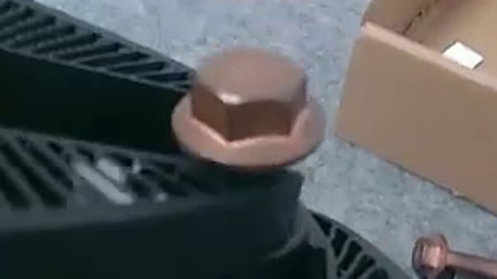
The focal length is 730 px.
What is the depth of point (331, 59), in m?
0.408
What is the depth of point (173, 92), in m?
0.116
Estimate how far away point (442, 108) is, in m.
0.317
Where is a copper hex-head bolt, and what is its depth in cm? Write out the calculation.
Position in the image: (248, 113)
Edge pixels: (175, 108), (320, 108)
Apparent span = 320 − 175 = 145 px
Actual span ≈ 2.2 cm
Distance from the camera = focal length × actual span ÷ apparent span = 730 × 2.2 ÷ 145 = 11.1 cm
